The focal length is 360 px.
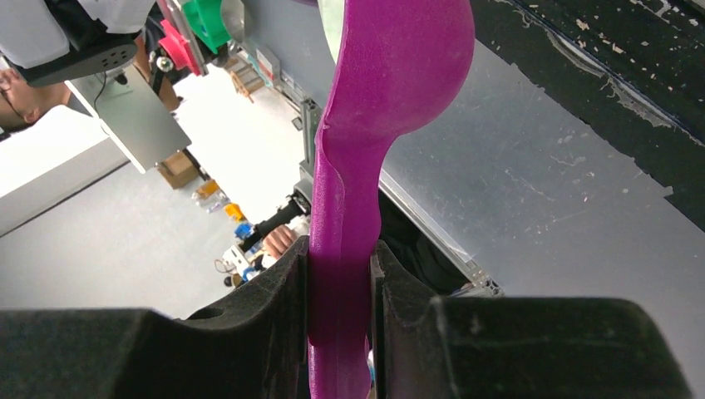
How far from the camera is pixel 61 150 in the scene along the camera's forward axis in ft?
8.765

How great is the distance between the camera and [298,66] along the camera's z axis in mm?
744

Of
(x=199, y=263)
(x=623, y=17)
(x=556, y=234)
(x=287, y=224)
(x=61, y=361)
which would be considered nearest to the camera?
(x=61, y=361)

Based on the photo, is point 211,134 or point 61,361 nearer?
point 61,361

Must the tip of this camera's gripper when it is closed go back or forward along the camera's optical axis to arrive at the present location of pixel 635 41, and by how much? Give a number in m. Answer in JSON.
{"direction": "forward", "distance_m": 0.126}

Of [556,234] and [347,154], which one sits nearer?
[347,154]

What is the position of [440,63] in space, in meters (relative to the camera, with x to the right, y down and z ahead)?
(0.024, -0.040, 0.107)

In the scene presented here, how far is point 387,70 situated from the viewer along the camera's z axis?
0.106 metres

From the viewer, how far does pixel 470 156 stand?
506mm

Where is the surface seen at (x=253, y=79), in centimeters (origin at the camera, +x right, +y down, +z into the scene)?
(-85.5, -96.3, 292.7)

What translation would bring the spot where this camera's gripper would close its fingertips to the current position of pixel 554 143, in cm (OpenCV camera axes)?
(21.6, -7.7, 23.5)

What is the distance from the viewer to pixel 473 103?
0.439 meters

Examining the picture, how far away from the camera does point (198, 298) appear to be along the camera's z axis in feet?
8.557

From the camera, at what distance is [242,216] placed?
265.8 cm

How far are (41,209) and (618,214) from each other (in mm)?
3615

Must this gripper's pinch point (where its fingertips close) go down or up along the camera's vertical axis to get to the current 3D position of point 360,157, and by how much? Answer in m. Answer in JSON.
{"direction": "up", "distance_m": 0.032}

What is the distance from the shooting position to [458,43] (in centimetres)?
10.6

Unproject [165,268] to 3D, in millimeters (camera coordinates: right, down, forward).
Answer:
(-1440, 524, 2673)

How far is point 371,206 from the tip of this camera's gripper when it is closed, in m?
0.036

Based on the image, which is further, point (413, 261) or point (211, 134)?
point (211, 134)

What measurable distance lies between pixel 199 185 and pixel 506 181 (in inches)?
113.40

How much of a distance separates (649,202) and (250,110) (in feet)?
9.723

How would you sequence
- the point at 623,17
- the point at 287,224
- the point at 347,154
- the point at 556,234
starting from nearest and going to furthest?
the point at 347,154 < the point at 623,17 < the point at 556,234 < the point at 287,224

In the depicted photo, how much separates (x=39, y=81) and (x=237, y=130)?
2.627m

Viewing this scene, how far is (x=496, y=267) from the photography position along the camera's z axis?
0.637 meters

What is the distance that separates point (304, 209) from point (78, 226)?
2.631 m

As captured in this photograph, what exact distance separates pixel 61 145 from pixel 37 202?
1.550 ft
